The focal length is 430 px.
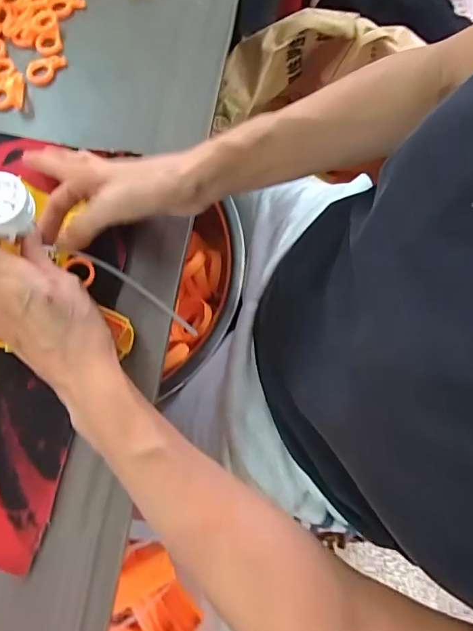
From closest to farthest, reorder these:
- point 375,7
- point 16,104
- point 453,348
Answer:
point 453,348
point 16,104
point 375,7

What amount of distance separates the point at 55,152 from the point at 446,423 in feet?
1.097

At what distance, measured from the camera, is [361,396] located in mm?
235

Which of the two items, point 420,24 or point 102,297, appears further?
point 420,24

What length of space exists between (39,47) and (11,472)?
382mm

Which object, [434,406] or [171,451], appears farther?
[171,451]

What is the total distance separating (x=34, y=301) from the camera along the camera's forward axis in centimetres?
26.1

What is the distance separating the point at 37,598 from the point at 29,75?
429mm

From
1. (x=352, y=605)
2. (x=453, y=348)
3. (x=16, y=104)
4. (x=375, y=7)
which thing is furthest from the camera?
(x=375, y=7)

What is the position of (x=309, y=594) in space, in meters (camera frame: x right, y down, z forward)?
(0.036, 0.143, 0.255)

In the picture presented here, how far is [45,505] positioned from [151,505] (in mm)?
102

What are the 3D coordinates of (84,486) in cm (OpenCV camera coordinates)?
(-11.0, 11.9, 31.9)

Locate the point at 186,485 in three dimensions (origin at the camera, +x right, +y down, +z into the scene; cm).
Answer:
(-3.0, 9.4, 26.0)

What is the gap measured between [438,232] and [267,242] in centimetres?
31.4

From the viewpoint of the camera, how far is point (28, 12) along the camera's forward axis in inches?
14.82

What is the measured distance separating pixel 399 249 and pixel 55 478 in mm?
276

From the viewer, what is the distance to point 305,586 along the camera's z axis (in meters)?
0.257

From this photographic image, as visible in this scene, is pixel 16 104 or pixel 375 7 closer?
pixel 16 104

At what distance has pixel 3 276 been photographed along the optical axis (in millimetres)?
257

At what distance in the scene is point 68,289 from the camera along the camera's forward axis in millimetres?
281

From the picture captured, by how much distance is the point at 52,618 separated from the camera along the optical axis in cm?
30.5

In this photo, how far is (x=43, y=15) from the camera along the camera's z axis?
1.231 feet

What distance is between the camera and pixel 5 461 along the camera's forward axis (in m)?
0.318
